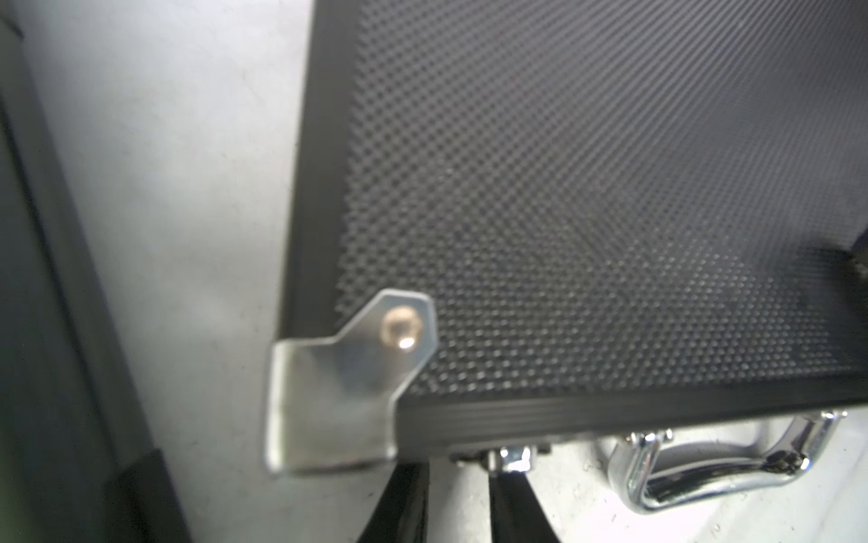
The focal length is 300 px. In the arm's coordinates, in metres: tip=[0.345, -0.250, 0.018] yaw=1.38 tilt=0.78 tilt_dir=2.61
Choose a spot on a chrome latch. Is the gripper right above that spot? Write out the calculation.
Chrome latch: pixel (514, 458)
Spot straight below the gripper: (440, 442)
Gap right in the image: about 0.010 m
Gap up in the image: about 0.003 m
Image right, in the arm's axes = (cos(yaw), sin(yaw)) = (cos(1.38), sin(1.38)) = (0.190, 0.982)
Image up, in the arm's axes = (-sin(yaw), cos(yaw)) = (-0.982, 0.190)
Move = gap right * image right + gap up * image up = 0.010 * (0.190, 0.982) + 0.003 * (-0.982, 0.190) = (-0.001, 0.010) m
Target = tip + move = (0.345, -0.250) + (-0.001, 0.010) = (0.344, -0.240) m
Length of the move = sqrt((-0.001)^2 + 0.010^2) = 0.010 m
Lined up (within 0.02 m)? 0.010 < 0.02, so yes
